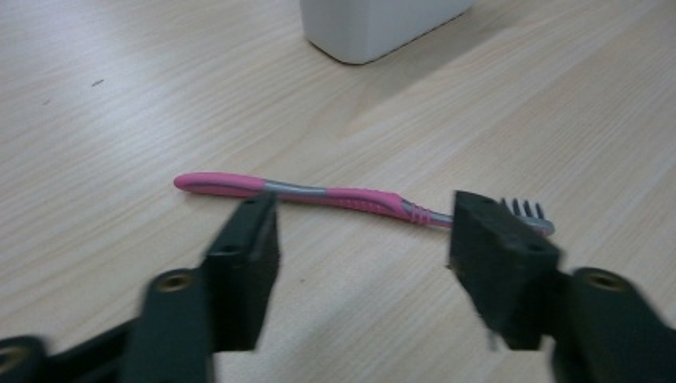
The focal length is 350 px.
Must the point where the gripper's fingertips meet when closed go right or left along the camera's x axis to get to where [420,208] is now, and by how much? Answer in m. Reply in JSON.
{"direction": "right", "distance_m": 0.029}

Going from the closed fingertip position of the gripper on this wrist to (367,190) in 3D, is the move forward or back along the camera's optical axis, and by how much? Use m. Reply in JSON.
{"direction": "forward", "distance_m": 0.053}

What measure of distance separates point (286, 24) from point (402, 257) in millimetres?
217

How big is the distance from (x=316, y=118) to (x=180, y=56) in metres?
0.125

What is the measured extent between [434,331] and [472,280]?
6.2 cm

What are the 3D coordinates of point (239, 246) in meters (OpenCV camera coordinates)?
(-0.021, 0.012, 0.073)

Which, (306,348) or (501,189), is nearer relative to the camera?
(306,348)

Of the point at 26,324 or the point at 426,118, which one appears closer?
the point at 26,324

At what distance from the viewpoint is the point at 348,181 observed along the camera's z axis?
0.607ft

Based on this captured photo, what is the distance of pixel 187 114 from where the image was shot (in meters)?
0.217

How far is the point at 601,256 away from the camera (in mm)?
159

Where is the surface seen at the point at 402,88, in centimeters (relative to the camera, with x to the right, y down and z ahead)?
(4.3, -6.9, 23.0)

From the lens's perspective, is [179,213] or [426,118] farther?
[426,118]

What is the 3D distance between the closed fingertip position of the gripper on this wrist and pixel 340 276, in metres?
0.051

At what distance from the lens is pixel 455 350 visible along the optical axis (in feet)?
0.445

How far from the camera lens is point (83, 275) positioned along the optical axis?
0.507 ft

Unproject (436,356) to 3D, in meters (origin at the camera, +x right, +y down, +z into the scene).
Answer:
(0.038, 0.064, 0.134)

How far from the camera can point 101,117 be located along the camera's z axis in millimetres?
217

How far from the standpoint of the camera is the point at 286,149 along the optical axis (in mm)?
199

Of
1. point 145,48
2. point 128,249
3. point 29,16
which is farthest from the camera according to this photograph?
point 29,16

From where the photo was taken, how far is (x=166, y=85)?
0.772ft

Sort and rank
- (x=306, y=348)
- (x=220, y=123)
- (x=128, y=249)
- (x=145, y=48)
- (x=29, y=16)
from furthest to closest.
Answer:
(x=29, y=16), (x=145, y=48), (x=220, y=123), (x=128, y=249), (x=306, y=348)

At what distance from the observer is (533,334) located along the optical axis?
2.96 inches

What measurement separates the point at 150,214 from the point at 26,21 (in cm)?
25.5

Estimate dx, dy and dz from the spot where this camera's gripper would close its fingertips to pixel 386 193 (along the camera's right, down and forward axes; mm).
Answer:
(14, -6, 53)

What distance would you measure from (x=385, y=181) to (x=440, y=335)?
0.263 feet

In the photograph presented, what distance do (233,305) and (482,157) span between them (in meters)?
0.165
